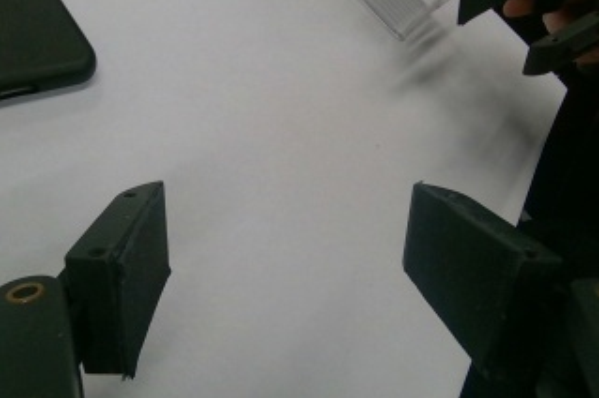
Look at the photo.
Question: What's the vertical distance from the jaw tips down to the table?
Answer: The tips are 2.7 inches up.

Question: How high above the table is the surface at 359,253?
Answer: It's 0.0 inches up.

